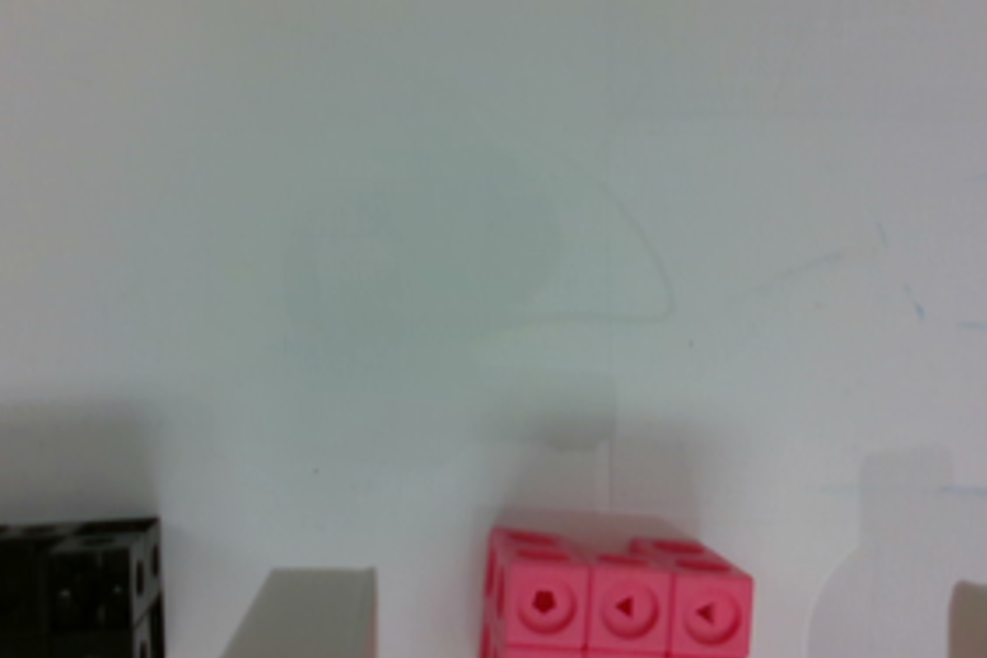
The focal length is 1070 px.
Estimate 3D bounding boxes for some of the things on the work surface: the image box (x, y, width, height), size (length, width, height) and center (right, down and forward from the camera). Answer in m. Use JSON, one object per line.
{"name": "pink cube block", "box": [486, 528, 106, 120], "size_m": [0.022, 0.021, 0.039], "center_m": [0.009, 0.063, 0.274]}

